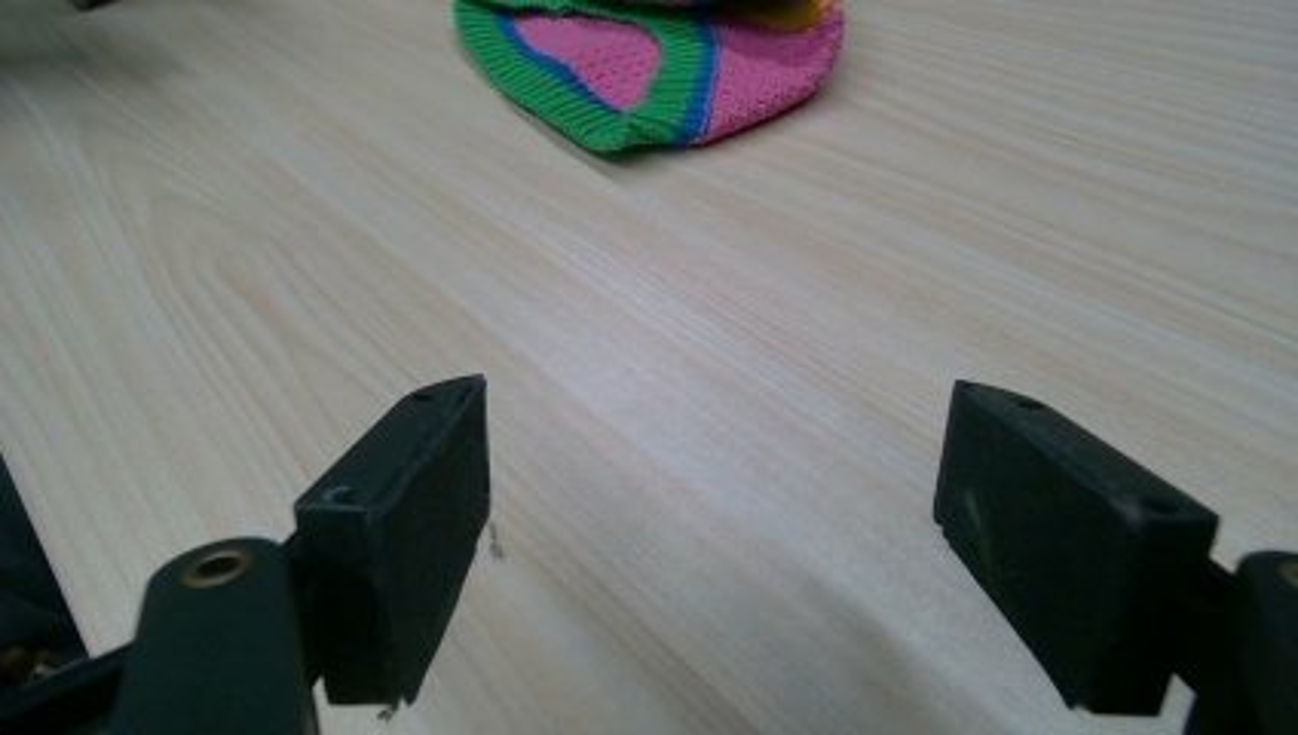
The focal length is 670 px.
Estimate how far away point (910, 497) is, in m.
0.13
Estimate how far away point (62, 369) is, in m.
0.18
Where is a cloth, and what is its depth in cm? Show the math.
Pixel: (659, 53)
Edge pixels: (488, 78), (825, 78)
Span in pixels = 825 − 488 = 337 px
Actual span ≈ 12.6 cm
Depth = focal length × actual span ÷ span in pixels = 670 × 12.6 ÷ 337 = 25.1 cm
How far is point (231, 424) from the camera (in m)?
0.17
